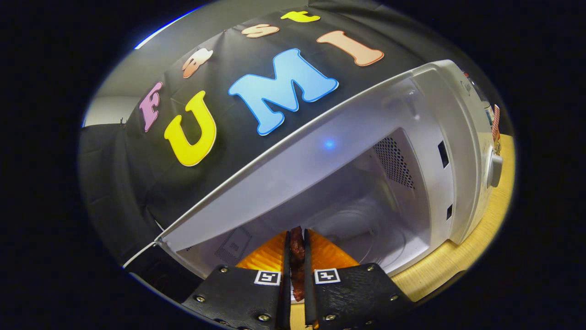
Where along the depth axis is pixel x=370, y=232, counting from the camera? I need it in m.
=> 0.205
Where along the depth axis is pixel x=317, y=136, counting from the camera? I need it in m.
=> 0.076
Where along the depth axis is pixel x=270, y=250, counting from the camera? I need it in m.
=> 0.098
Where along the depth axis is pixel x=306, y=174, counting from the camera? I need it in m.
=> 0.083
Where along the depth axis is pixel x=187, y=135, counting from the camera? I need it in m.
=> 0.512
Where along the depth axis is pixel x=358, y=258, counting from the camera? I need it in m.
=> 0.176
